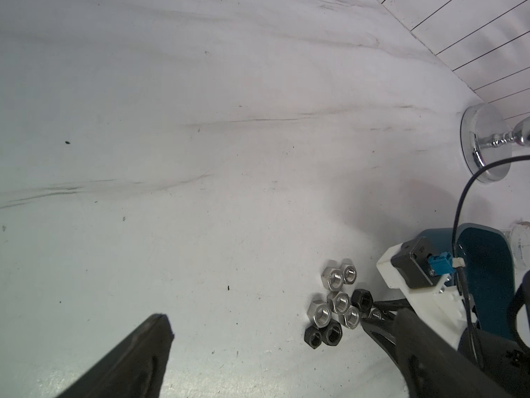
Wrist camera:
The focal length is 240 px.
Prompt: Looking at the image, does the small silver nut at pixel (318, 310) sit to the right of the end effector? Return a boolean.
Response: True

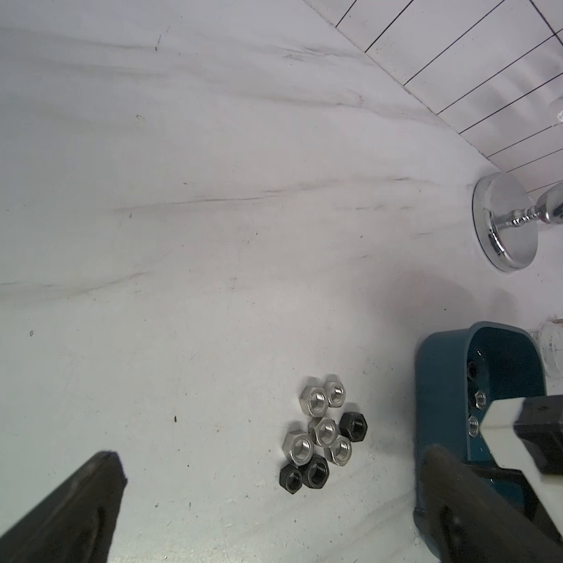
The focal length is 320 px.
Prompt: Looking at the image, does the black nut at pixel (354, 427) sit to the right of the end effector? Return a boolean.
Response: True

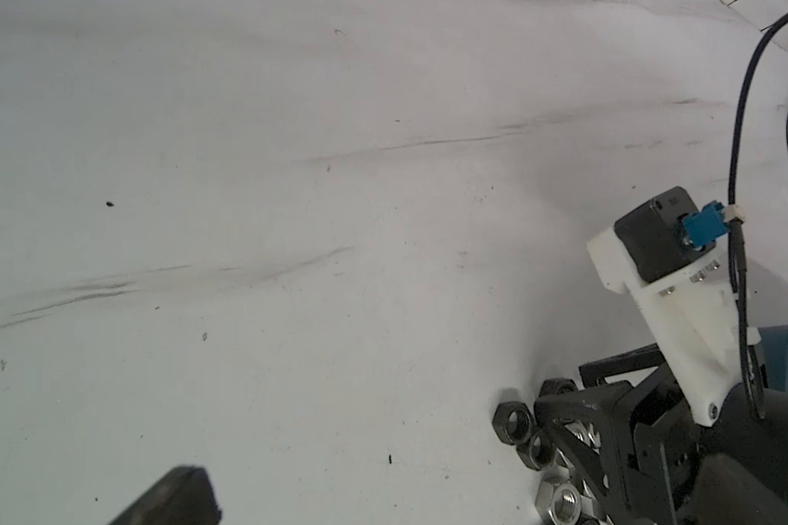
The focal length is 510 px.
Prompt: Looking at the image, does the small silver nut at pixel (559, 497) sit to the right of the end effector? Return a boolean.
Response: True

